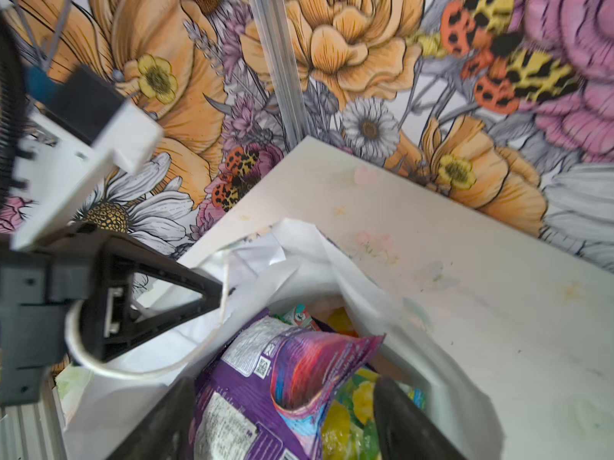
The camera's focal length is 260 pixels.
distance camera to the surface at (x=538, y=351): 33 centimeters
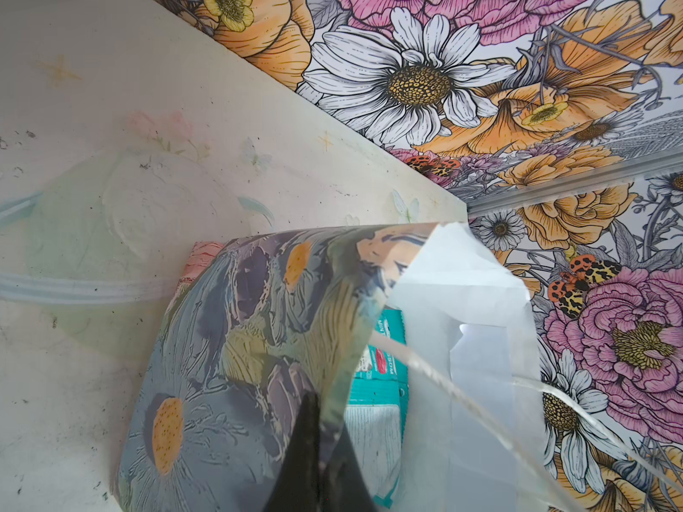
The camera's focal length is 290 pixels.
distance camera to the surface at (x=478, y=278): 18 centimeters
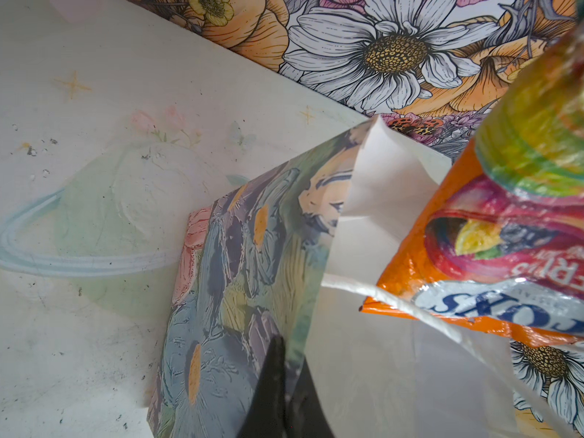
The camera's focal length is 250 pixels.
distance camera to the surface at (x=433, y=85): 47 centimeters
